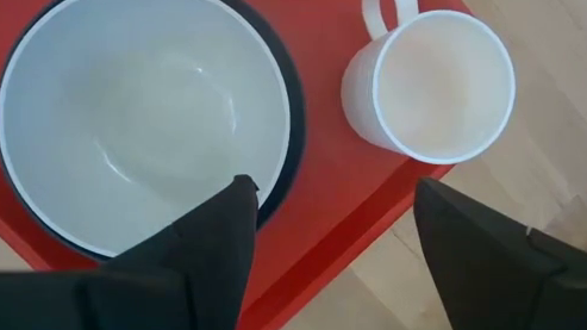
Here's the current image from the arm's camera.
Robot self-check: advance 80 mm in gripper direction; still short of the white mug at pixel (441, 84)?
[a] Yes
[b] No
[a] Yes

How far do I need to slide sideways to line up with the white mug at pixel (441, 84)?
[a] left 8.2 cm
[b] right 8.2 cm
[b] right 8.2 cm

